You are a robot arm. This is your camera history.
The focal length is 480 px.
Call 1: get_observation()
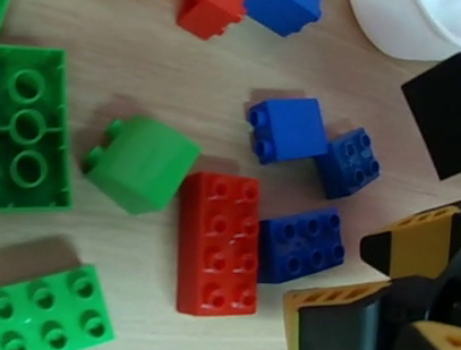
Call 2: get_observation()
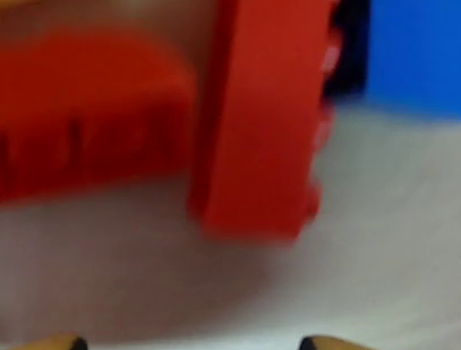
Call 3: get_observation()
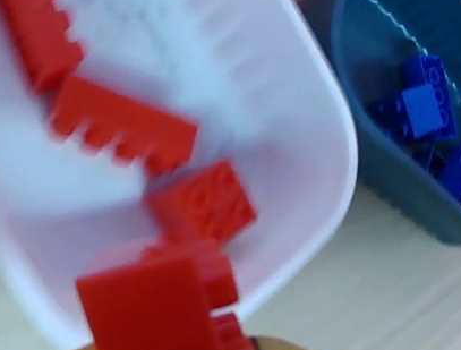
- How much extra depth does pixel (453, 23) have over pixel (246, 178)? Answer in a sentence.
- The depth gap between pixel (246, 178) and the farther pixel (453, 23) is 6.8 centimetres.
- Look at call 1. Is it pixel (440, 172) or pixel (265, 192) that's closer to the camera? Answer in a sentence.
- From the camera's viewpoint, the closer of pixel (440, 172) and pixel (265, 192) is pixel (440, 172).
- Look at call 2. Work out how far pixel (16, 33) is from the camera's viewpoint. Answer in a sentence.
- Measured from the camera, pixel (16, 33) is 10.7 centimetres away.
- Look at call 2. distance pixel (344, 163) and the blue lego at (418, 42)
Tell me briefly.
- Straight-line distance, pixel (344, 163) to the blue lego at (418, 42): 4.2 centimetres.
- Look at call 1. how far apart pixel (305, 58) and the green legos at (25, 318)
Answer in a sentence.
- The green legos at (25, 318) lies at a distance from pixel (305, 58) of about 21.5 centimetres.
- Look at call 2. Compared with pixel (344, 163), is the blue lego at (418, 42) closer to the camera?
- Yes.
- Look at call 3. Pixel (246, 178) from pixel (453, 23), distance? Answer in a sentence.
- The actual distance between pixel (246, 178) and pixel (453, 23) is close to 21.5 centimetres.
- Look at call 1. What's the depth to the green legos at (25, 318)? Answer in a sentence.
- The scene depth at the green legos at (25, 318) is 15.5 centimetres.
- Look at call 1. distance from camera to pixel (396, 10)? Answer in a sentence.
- The photo places pixel (396, 10) at a depth of 28.3 centimetres.
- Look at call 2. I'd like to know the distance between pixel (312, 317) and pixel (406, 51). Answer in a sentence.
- Pixel (312, 317) and pixel (406, 51) are 7.5 centimetres apart.
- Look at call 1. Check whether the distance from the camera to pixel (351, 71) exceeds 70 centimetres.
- No.
